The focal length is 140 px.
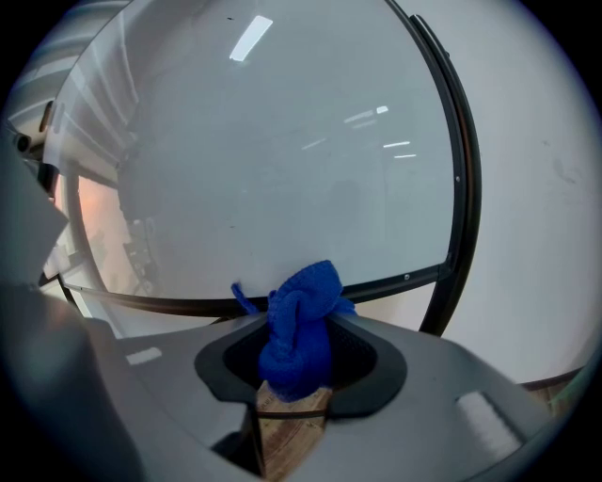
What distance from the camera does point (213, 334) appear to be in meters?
0.062

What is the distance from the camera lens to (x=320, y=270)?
96 millimetres

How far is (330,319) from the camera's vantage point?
0.292 ft

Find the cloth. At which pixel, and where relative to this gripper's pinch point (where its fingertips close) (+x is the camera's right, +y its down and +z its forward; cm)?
(301, 334), offset (0.7, 1.0, -2.2)

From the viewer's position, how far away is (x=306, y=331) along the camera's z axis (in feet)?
0.281
